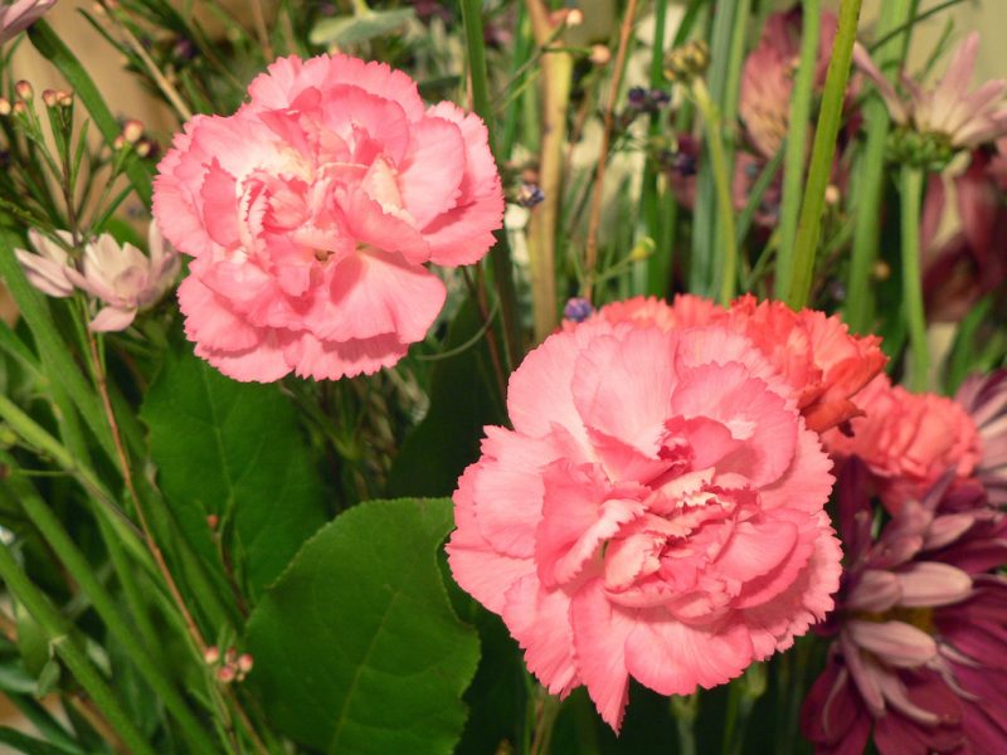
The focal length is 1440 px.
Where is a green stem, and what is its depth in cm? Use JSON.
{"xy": [913, 276], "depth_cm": 33.6}
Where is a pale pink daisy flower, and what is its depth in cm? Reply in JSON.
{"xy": [125, 277], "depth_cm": 27.7}
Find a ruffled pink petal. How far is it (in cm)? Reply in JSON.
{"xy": [472, 200], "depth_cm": 24.4}
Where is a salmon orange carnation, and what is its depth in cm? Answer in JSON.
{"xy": [647, 514], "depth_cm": 23.2}
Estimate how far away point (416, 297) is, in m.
0.24
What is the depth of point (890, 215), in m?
0.39
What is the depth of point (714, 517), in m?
0.23
